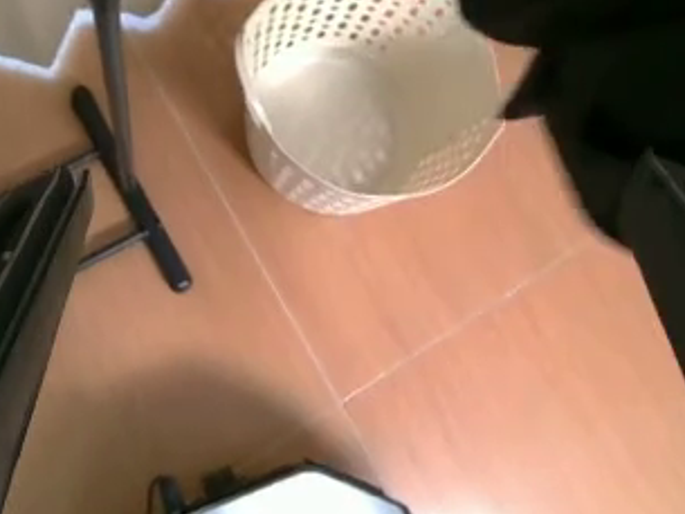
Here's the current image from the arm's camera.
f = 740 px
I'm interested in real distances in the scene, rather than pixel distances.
Operator: How far would I have to move to get from the point at (x=351, y=254) to the point at (x=585, y=337) in a straight line?
Robot: 0.51 meters
Operator: distance camera the point at (x=562, y=344)
Robot: 1.48 meters
Operator: Estimate the camera's range to the point at (x=436, y=474).
Robot: 1.36 meters
Operator: What's the range from the camera to the point at (x=333, y=95)?
Robot: 1.34 meters
Operator: Find the distance between the point at (x=533, y=333) and the camera.
Robot: 1.46 meters
Operator: Estimate how far from the lens the point at (x=351, y=254) is.
Robot: 1.38 meters
Operator: I'd like the distance from the camera to the point at (x=257, y=315).
Robot: 1.31 meters
